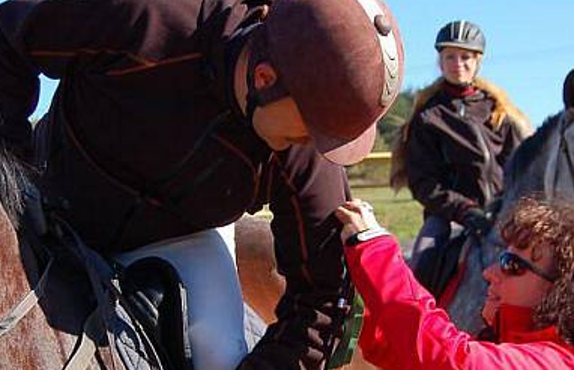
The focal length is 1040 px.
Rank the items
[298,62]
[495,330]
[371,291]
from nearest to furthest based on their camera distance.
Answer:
[298,62], [371,291], [495,330]

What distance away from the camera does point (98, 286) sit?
2.46 meters

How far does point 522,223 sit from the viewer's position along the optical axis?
314cm

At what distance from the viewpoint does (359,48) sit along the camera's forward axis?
7.61 ft

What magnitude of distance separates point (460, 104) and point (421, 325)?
4104 mm

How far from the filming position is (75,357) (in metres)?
2.29

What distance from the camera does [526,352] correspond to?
294cm

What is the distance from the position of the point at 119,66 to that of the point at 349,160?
2.00ft

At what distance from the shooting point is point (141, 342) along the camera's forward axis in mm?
2526

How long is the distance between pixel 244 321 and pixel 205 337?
0.73 feet

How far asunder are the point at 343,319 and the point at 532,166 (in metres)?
3.43

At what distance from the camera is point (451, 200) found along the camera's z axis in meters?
6.31

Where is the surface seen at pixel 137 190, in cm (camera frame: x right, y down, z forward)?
(-39, 1, 267)

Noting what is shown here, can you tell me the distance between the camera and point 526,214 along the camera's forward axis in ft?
10.4

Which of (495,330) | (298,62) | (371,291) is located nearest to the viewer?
(298,62)

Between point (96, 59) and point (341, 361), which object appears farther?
point (341, 361)

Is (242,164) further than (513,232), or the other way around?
(513,232)

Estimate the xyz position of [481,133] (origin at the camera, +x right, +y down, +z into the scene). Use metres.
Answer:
(1.22, -0.32, 6.71)

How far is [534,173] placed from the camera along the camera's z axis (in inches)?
238

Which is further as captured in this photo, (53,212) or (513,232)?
(513,232)

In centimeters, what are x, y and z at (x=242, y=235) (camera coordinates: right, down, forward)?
(-18, 20, 412)

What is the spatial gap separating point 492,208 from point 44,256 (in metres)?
4.19

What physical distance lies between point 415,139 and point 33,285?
184 inches
